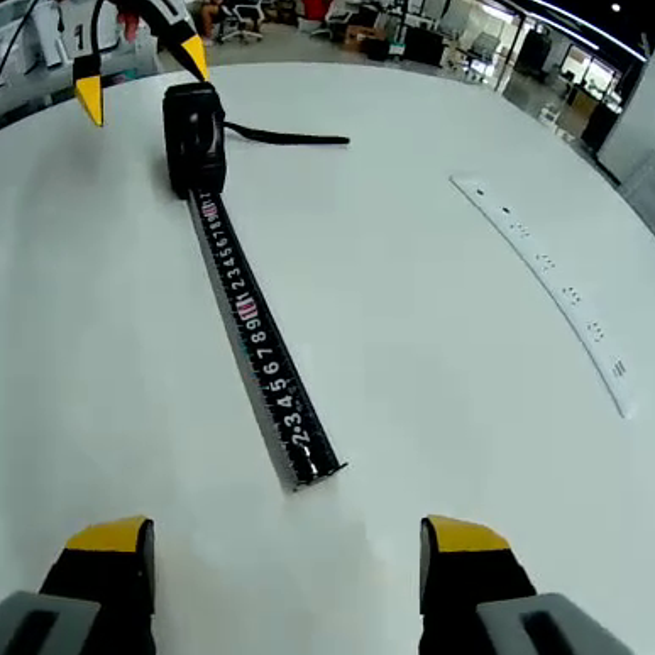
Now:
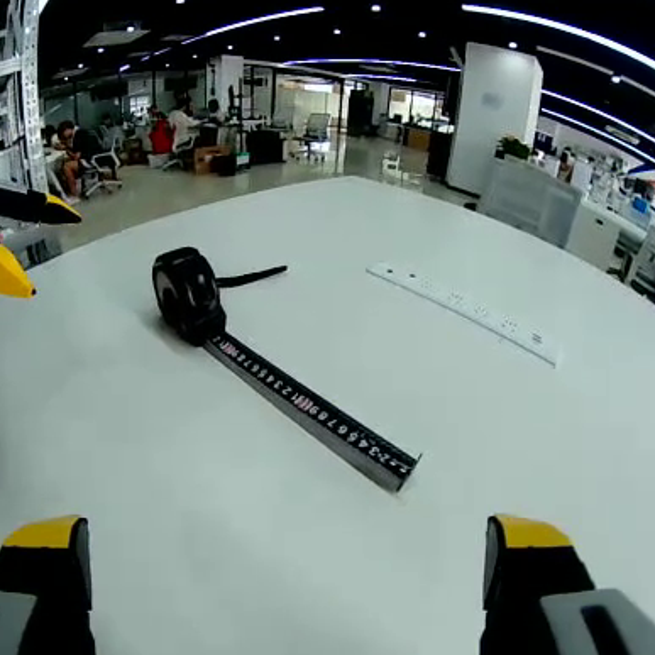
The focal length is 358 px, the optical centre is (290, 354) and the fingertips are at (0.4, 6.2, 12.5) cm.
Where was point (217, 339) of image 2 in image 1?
[205, 196]
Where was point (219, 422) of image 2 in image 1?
[150, 296]
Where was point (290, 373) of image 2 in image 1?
[250, 264]
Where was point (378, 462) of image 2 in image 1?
[286, 443]
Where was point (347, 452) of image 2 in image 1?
[259, 406]
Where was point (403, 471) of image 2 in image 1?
[315, 472]
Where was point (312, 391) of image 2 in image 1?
[263, 298]
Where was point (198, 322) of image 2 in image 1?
[195, 170]
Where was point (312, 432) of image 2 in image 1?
[235, 352]
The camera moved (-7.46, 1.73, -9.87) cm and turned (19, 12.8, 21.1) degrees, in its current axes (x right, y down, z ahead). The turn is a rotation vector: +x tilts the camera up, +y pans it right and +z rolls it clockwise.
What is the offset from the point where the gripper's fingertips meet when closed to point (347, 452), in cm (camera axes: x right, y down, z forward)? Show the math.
In image 1: (259, 406)
Lens distortion: small
Corrected for the turn = (259, 406) rotated by (-19, -12.8, -21.1) degrees = (217, 567)
Parallax in x = 217 - 347 = -130 px
Pixels from centre = 217 - 290 = -73 px
Depth = (focal length * move right - pixels from centre * move ahead) / parallax = (358 * (-7.46) - (-73) * (-9.87)) / (-130) = (-2670.68 - 720.51) / (-130) = -3391.19 / (-130) = 26.1 cm
Right of the camera ~ 4.3 cm
Down from the camera ~ 7.4 cm
From the fingertips = (right, down, depth) - fingertips = (4.3, 7.4, 26.1) - (0.4, 6.2, 12.5) = (3.9, 1.2, 13.6) cm
Between the fingers? no
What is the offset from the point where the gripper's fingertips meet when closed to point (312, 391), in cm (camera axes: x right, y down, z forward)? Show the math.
In image 1: (263, 298)
Lens distortion: small
Corrected for the turn = (263, 298) rotated by (-19, -12.8, -21.1) degrees = (183, 446)
Parallax in x = 183 - 312 = -129 px
Pixels from centre = 183 - 290 = -107 px
Depth = (focal length * move right - pixels from centre * move ahead) / parallax = (358 * (-7.46) - (-107) * (-9.87)) / (-129) = (-2670.68 - 1056.09) / (-129) = -3726.77 / (-129) = 28.9 cm
Right of the camera = (x - centre x) * depth / focal length = (312 - 290) * 28.9 / 358 = 1.8 cm
Down from the camera = (y - centre y) * depth / focal length = (391 - 354) * 28.9 / 358 = 3.0 cm
From the fingertips = (right, down, depth) - fingertips = (1.8, 3.0, 28.9) - (0.4, 6.2, 12.5) = (1.4, -3.2, 16.4) cm
Between the fingers? no
